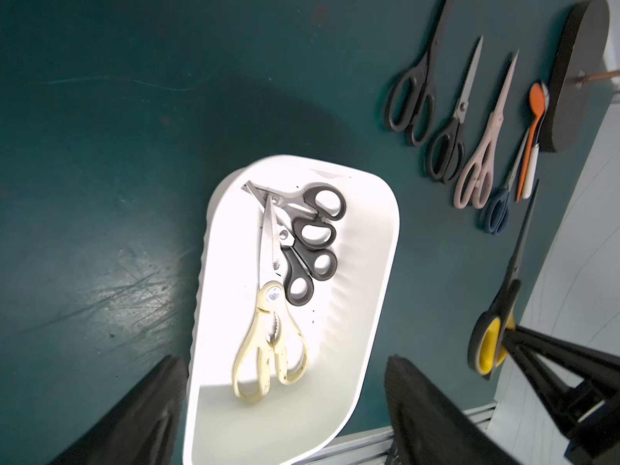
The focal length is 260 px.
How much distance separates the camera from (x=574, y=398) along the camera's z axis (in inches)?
9.32

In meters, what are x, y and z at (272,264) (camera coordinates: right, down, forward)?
(-0.035, 0.027, 0.235)

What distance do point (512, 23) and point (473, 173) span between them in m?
0.185

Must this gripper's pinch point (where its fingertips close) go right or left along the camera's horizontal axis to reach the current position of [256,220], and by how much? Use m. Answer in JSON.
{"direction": "left", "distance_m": 0.039}

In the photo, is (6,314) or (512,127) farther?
(512,127)

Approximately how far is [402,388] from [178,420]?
7.8 centimetres

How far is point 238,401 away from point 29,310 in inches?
7.26

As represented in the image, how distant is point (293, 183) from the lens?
233 mm

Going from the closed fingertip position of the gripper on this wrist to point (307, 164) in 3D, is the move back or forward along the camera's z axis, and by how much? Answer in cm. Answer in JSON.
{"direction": "forward", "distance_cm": 6.9}

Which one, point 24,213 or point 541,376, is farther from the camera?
point 541,376

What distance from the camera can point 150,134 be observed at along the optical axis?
0.553 ft

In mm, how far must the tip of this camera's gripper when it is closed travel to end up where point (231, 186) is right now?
94

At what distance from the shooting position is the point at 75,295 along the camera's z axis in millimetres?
166

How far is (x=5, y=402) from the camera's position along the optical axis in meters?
0.159

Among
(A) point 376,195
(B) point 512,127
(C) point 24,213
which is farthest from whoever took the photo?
(B) point 512,127

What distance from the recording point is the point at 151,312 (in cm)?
19.7

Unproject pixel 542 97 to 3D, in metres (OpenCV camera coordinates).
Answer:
(0.348, -0.192, 0.421)

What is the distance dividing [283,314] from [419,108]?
24.8 cm

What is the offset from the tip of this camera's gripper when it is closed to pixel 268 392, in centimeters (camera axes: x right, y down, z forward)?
(-3.5, 10.7, 17.5)

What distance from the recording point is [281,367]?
0.266 m

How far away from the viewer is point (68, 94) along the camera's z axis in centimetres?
14.1

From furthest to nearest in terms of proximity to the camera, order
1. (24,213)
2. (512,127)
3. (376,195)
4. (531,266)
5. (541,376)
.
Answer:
(531,266), (512,127), (541,376), (376,195), (24,213)

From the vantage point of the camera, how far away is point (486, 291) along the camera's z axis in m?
0.514

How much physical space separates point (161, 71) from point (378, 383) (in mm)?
432

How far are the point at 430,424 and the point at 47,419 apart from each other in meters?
0.258

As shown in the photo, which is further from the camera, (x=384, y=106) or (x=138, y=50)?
(x=384, y=106)

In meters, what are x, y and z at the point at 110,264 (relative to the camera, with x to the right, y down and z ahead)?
(-0.143, 0.022, 0.173)
